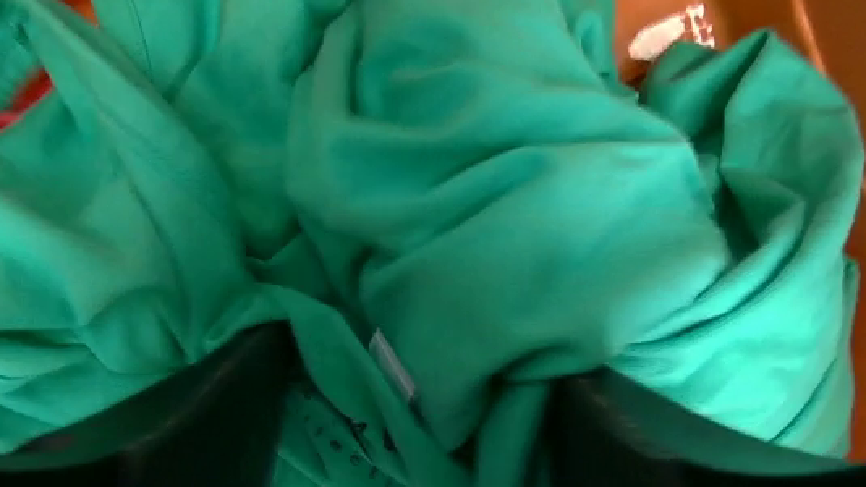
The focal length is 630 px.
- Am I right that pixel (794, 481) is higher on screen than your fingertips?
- No.
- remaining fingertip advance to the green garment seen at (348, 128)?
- 1.3 centimetres.
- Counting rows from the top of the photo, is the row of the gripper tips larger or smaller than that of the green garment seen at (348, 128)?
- Larger.
